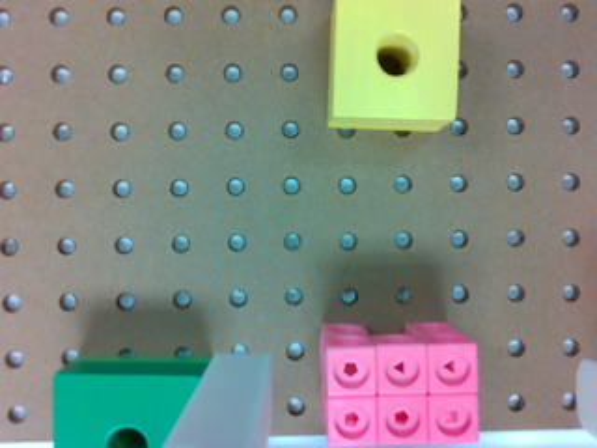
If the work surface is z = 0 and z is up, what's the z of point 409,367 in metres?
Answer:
Its height is 0.04 m.
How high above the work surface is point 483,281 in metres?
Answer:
It's 0.00 m up.
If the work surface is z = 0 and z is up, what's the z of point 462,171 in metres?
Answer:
Its height is 0.00 m.
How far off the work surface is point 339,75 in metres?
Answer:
Its height is 0.03 m.
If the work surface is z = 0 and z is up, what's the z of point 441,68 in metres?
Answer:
It's 0.03 m up.
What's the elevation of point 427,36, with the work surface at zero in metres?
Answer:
It's 0.03 m up.
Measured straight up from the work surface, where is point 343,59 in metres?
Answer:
Its height is 0.03 m.
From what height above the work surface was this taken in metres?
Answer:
It's 0.26 m up.
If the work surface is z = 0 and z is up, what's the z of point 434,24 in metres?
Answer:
Its height is 0.03 m.
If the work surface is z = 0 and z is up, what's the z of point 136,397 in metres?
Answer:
Its height is 0.03 m.
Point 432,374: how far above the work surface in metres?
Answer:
Its height is 0.04 m.
